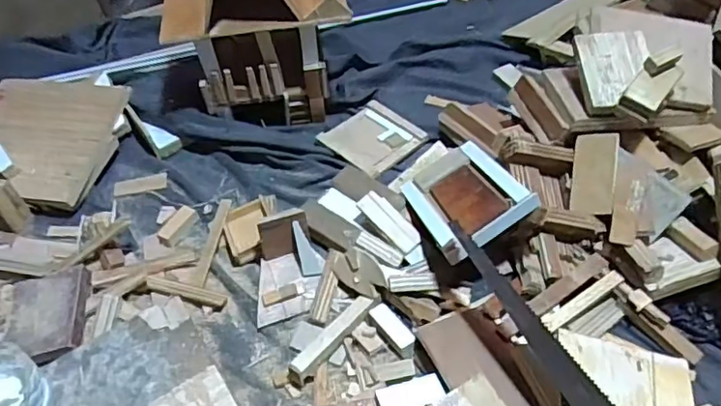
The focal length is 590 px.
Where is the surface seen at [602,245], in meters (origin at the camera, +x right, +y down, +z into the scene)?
(0.260, 0.045, 0.630)

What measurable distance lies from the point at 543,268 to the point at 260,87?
415 millimetres

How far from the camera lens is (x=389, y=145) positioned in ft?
2.525

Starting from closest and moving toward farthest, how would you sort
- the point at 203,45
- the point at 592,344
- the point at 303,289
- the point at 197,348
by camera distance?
the point at 592,344 → the point at 197,348 → the point at 303,289 → the point at 203,45

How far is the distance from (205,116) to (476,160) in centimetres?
36.1

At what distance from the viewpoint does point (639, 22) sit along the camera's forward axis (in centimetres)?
70.1

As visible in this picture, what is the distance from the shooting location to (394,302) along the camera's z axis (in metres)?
0.615

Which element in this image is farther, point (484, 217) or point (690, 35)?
point (690, 35)

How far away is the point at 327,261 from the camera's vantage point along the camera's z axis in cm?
65.3

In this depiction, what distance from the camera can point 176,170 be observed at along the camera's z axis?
0.788 metres

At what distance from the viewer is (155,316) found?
0.603 metres

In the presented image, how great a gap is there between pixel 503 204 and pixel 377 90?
12.25 inches

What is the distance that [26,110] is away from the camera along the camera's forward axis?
0.818 metres

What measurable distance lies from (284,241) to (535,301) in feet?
0.893

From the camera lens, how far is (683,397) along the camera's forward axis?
0.500 m

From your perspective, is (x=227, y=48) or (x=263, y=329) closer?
(x=263, y=329)

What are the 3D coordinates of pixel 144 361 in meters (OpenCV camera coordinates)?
(-0.210, 0.154, 0.570)

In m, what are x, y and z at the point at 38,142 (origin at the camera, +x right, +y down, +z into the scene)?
(-0.427, -0.080, 0.776)

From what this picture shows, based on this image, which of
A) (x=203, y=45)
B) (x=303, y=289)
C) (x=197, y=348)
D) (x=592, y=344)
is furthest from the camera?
(x=203, y=45)

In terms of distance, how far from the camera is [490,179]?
63.0cm

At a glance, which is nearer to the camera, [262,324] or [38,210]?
[262,324]

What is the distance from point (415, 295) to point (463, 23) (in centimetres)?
50.5

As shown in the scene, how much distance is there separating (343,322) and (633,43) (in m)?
0.449
